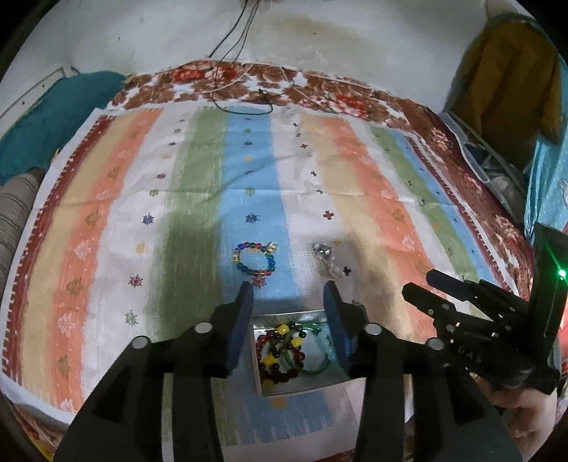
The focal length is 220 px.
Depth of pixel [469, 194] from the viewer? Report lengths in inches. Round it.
Looks like 26 in.
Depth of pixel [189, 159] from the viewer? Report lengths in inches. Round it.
Looks like 17 in.
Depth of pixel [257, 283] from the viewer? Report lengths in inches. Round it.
Looks like 12 in.
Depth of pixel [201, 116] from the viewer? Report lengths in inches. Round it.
Looks like 21 in.
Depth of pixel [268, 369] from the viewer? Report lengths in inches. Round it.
Looks like 9 in.
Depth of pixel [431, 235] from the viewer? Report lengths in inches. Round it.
Looks like 18 in.
